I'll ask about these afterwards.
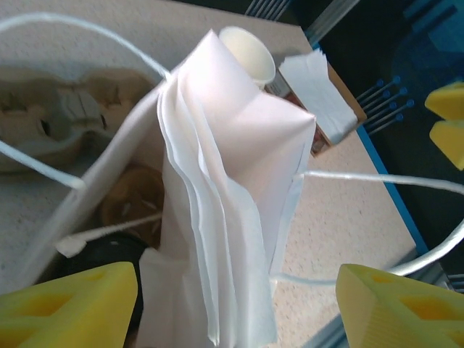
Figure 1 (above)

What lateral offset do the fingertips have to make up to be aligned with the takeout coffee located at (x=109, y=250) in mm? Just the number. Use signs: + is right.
-107
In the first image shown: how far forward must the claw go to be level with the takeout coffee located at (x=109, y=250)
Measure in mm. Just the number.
113
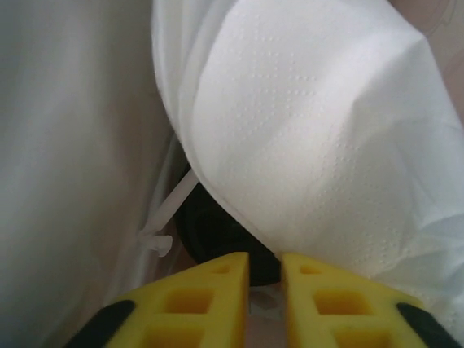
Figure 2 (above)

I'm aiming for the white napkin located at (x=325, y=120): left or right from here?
right
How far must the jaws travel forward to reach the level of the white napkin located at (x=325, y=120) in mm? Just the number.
11
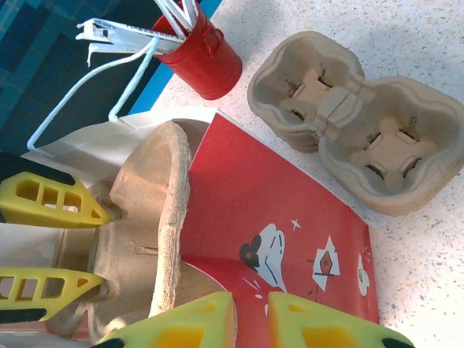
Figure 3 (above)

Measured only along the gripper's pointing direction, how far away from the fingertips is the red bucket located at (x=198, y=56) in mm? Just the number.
398
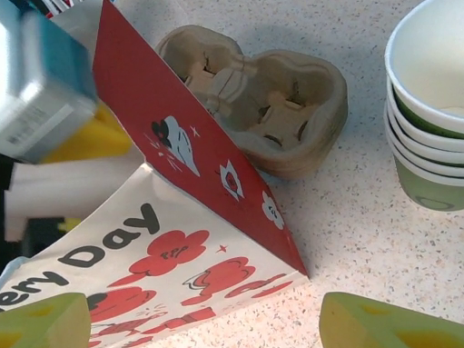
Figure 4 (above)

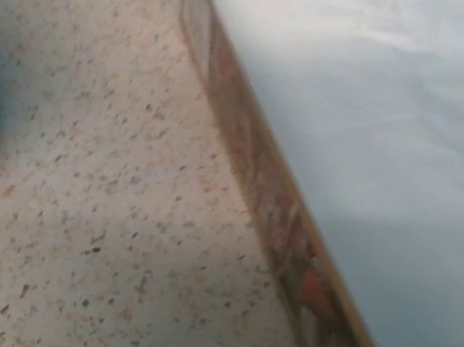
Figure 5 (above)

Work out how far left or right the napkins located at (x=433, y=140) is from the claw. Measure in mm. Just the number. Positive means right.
82
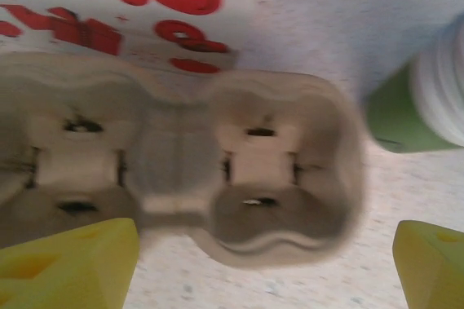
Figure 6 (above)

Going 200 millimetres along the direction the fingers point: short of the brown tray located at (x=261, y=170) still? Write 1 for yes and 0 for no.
0
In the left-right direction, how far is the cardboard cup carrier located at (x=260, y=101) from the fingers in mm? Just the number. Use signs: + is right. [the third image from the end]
60
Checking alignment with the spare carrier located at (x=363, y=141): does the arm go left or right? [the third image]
right
